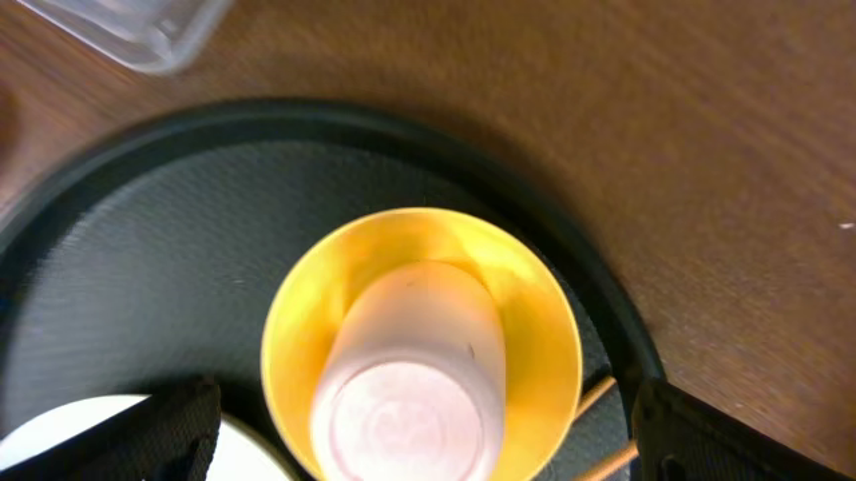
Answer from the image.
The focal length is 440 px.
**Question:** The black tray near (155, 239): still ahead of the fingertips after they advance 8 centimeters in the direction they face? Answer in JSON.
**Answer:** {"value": true}

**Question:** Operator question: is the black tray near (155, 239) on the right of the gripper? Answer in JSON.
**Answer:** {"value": false}

